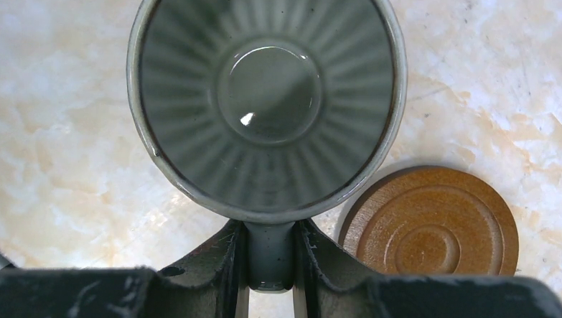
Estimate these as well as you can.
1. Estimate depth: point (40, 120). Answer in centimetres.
17.2 cm
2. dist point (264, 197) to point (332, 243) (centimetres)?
3.6 cm
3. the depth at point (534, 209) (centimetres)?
19.6 cm
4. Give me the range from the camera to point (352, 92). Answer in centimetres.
13.2 cm
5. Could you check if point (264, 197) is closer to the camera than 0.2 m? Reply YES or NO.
YES
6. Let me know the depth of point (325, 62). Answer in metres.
0.140 m
